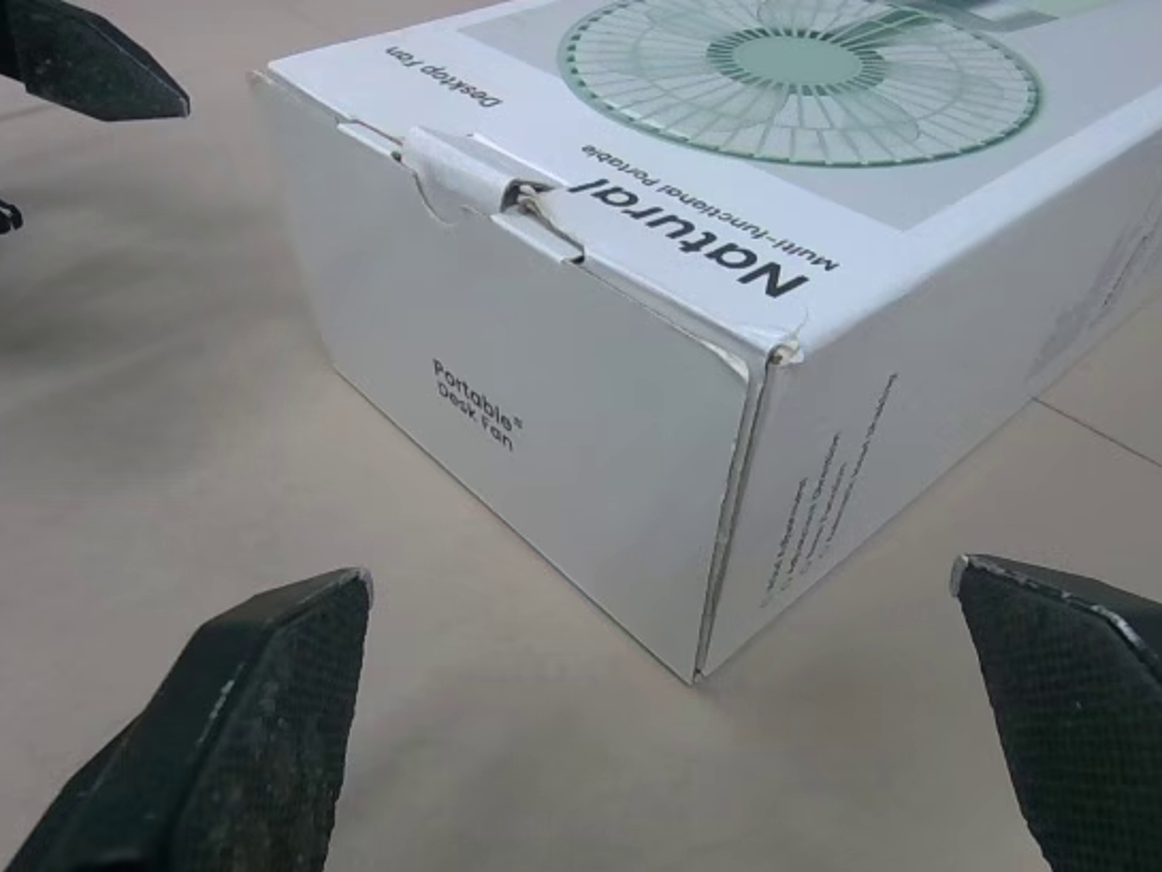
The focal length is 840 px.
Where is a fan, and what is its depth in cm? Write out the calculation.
Position in the image: (815, 84)
Edge pixels: (568, 83), (1037, 83)
Span in pixels = 1037 - 568 = 469 px
Real span ~ 11.3 cm
Depth = focal length * real span / span in pixels = 840 * 11.3 / 469 = 20.2 cm
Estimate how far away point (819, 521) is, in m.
0.178
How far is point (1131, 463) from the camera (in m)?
0.238
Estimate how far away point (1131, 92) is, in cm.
19.7
